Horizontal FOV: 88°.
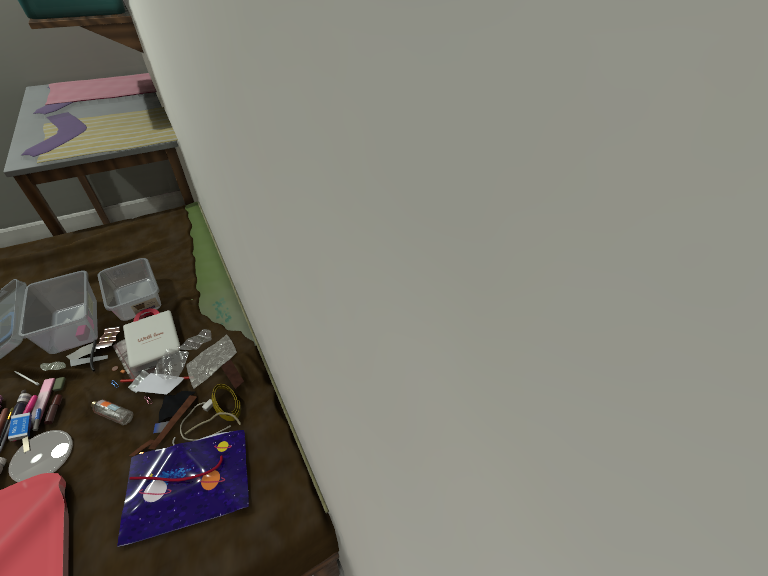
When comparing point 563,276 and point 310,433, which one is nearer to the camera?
point 563,276

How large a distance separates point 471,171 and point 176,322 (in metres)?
1.16

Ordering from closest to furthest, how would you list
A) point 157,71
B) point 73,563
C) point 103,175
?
point 73,563, point 157,71, point 103,175

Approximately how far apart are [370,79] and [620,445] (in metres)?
0.10

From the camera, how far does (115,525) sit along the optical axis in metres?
0.72

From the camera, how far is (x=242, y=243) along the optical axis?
0.54m

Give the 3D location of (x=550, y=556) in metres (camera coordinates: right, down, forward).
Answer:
(0.041, 0.066, 0.098)

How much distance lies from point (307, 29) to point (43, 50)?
239.6cm

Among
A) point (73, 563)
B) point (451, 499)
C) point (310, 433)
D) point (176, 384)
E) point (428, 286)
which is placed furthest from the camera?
point (176, 384)

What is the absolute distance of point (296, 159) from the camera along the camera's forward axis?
18.0 cm

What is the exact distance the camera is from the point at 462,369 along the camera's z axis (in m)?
0.11

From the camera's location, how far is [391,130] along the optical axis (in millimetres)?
98

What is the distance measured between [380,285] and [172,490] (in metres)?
0.83

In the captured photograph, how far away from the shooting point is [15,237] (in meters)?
2.11

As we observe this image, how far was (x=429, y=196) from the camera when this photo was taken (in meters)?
0.09

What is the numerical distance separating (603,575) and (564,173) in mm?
82

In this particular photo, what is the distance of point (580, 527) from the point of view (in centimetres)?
8.3

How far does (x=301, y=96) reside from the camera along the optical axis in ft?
0.48

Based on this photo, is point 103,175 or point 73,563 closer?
point 73,563

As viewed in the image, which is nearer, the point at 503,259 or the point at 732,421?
the point at 732,421

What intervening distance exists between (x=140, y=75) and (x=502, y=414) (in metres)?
2.42

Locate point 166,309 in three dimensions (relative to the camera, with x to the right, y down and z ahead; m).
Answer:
(-0.607, 0.060, 1.107)

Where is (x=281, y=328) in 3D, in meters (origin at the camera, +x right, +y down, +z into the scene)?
(-0.119, 0.047, 0.459)
